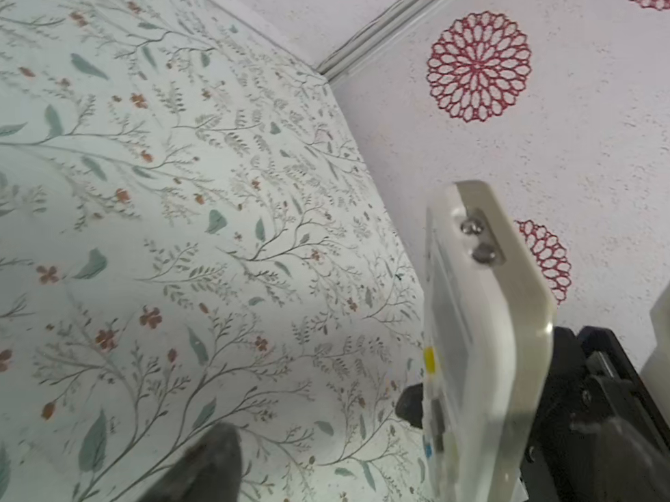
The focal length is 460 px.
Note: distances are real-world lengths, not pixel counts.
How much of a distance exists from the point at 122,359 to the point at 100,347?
0.049 feet

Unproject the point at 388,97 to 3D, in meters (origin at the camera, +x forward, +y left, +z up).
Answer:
(0.917, -0.111, 0.299)

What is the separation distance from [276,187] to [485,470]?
0.492 metres

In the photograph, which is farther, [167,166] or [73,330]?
[167,166]

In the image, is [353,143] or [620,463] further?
[353,143]

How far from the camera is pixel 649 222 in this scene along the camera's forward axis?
2.213 feet

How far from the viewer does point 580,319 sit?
736mm

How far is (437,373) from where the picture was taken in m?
0.129

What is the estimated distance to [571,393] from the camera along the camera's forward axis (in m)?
0.200

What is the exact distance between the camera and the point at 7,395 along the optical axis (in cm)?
27.8

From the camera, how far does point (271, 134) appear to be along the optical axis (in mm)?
630

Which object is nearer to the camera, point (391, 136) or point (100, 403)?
point (100, 403)

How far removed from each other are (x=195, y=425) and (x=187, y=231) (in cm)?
15.0

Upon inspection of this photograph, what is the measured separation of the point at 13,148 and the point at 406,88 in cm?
70.4

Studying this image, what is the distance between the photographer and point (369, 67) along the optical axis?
938 mm

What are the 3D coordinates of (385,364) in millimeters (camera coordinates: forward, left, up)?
(596, -68, -130)

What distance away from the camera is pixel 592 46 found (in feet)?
2.326

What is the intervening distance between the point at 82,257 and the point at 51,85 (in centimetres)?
13.8

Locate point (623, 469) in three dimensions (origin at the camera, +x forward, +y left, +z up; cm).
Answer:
(8.4, -5.5, -3.9)

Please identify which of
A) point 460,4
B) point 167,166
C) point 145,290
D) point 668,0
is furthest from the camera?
point 460,4

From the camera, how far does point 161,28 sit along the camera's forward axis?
1.758ft

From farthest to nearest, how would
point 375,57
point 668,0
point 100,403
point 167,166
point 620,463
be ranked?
point 375,57
point 668,0
point 167,166
point 100,403
point 620,463

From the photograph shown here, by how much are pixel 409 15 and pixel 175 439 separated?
0.801 meters
